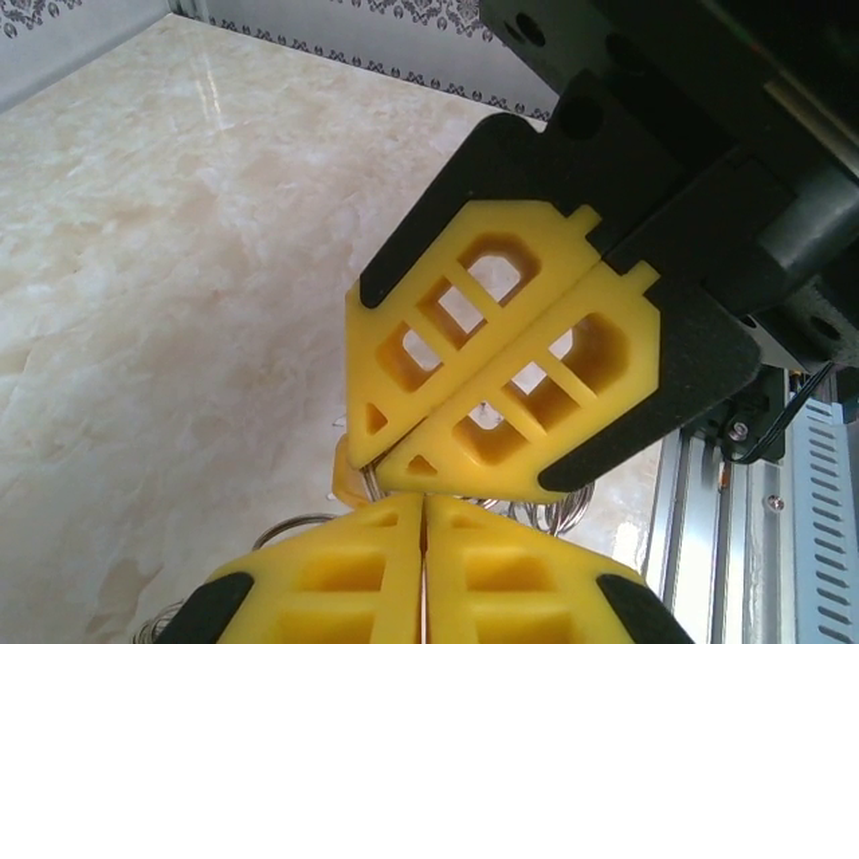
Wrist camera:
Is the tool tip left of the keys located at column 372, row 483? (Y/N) N.
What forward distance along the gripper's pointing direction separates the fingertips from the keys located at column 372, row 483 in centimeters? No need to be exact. About 1 cm.
